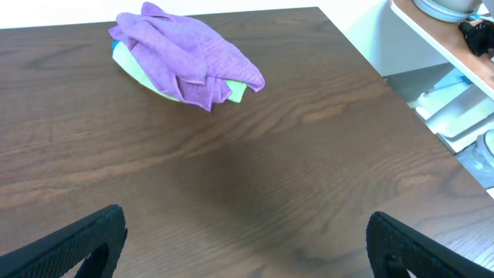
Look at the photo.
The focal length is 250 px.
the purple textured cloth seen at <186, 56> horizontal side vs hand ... Left
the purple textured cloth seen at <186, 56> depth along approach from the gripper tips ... 0.313 meters
